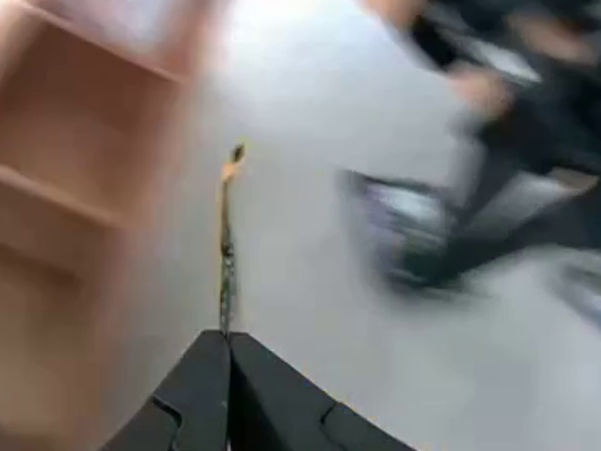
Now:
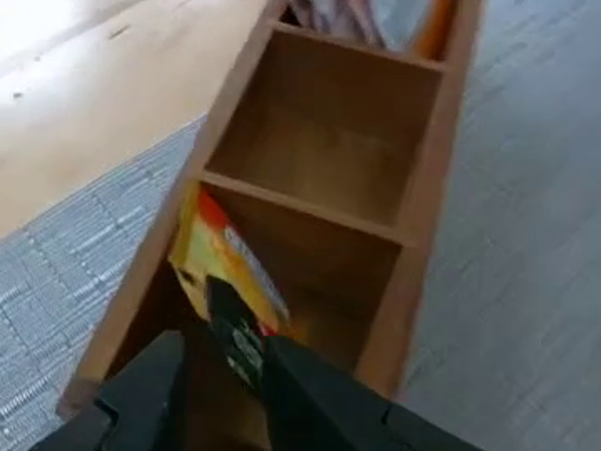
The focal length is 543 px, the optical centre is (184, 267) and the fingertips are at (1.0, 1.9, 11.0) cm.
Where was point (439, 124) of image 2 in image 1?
[169, 126]
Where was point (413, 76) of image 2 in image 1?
[152, 81]
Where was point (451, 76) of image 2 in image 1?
[184, 88]
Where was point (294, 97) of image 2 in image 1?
[56, 85]
